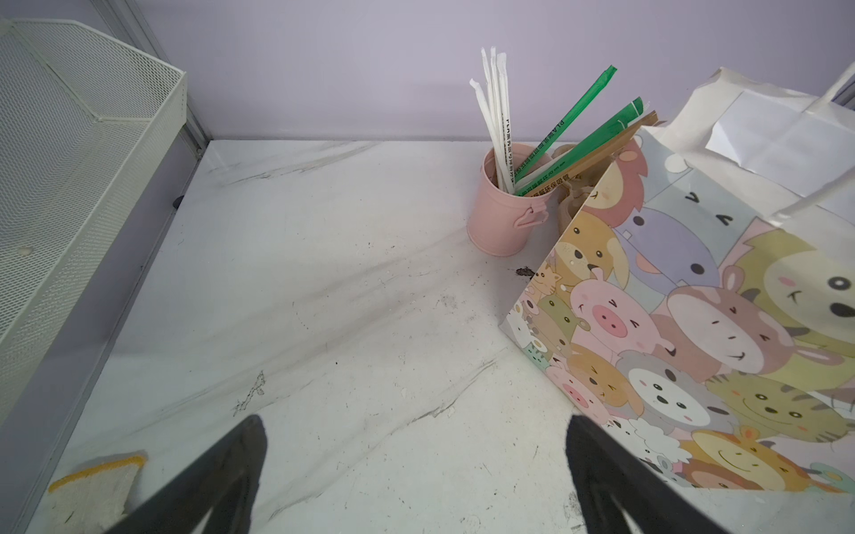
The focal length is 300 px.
Suppose the lens faces north horizontally: is the cartoon-printed paper bag located at <681, 314> more to the east or west of the image centre?

east

If we cropped this photo down to only its left half, would the part of the cartoon-printed paper bag located at <681, 314> still be in it?

no

